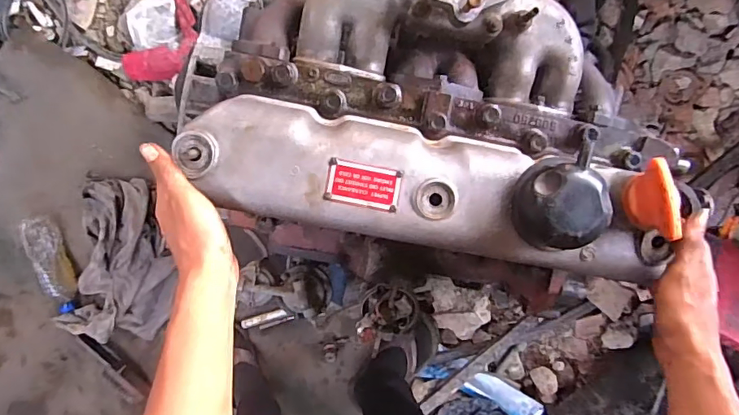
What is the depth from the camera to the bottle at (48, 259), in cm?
111.9
